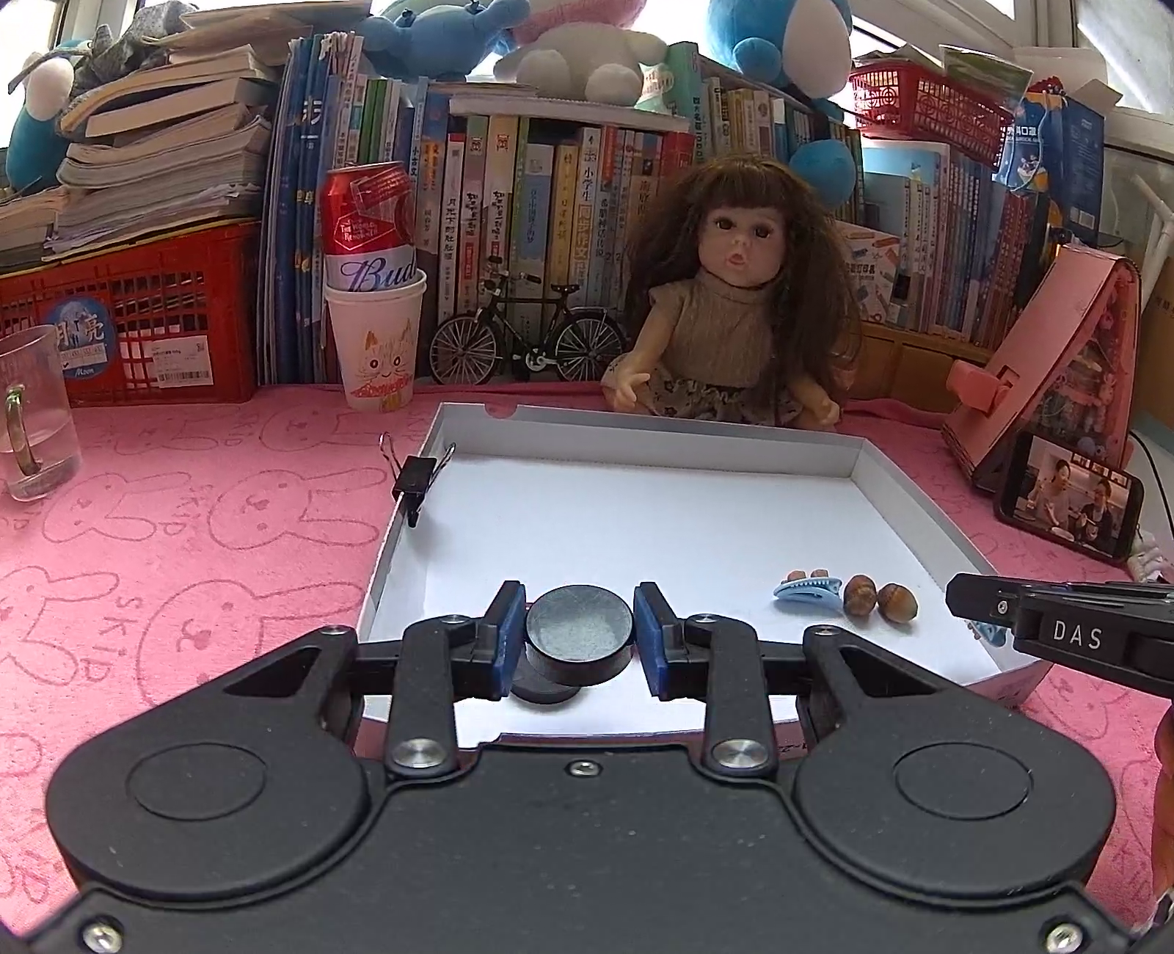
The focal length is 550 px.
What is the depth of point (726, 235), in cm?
36.5
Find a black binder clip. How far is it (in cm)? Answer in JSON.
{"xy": [413, 475], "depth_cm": 25.2}
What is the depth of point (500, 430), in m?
0.343
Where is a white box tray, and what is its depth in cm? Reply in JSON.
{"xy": [548, 498], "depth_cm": 31.2}
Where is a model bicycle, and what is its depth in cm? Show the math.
Pixel: (580, 343)
Opposite edges: (444, 321), (610, 316)
Apparent span = sqrt((610 - 444)^2 + (321 - 316)^2) = 166 px
True span ≈ 14.6 cm
Depth = focal length * true span / apparent span = 550 * 14.6 / 166 = 48.4 cm
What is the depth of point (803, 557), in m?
0.289
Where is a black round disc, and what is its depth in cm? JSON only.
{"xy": [577, 627], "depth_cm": 14.2}
